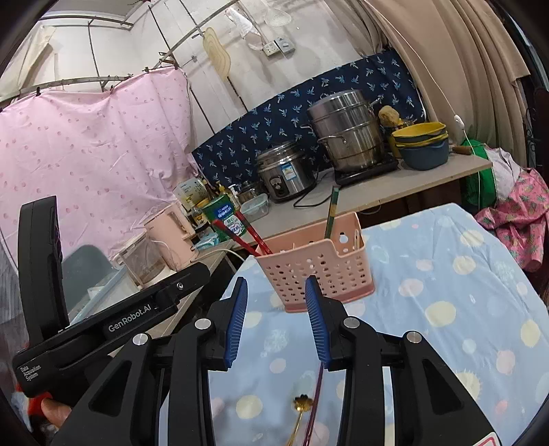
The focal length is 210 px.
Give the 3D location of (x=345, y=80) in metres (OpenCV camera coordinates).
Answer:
(0.370, -0.803, 0.886)

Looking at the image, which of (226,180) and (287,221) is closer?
(287,221)

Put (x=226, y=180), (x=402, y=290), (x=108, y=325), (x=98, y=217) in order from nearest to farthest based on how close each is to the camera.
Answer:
1. (x=108, y=325)
2. (x=402, y=290)
3. (x=98, y=217)
4. (x=226, y=180)

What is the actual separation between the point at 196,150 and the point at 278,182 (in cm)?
71.0

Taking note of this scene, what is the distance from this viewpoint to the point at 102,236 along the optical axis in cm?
65.5

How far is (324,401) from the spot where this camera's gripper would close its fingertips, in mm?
224

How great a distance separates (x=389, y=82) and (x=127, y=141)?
1409 mm

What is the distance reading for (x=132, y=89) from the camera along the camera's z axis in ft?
2.76

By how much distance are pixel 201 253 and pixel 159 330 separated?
0.44 metres

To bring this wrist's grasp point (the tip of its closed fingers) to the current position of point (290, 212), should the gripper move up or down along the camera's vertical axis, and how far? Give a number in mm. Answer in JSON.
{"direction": "up", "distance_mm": 112}

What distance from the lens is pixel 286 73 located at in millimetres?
1029

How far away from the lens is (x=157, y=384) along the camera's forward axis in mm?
55

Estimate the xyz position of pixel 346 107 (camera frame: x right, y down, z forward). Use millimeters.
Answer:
(264, -460, 670)

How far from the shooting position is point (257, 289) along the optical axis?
0.52 meters

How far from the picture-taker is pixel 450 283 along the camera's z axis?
0.27 m

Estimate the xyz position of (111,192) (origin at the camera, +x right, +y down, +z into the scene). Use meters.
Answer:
(-0.732, -0.167, 0.724)

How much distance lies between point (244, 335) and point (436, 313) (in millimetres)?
360

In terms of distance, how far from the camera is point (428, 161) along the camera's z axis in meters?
0.59

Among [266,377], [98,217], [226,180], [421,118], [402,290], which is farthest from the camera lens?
[226,180]

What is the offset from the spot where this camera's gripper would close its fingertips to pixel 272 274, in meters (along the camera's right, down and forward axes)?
(-0.007, 0.042, 0.245)

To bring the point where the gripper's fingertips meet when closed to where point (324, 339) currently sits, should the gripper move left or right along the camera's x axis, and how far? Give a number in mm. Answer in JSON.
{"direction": "right", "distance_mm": 18}

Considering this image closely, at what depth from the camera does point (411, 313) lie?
10.60 inches

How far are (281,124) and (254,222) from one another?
0.59 meters

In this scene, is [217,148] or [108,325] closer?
[108,325]

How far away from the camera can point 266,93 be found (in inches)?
43.88

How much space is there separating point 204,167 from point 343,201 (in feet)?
3.35

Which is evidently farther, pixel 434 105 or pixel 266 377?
pixel 434 105
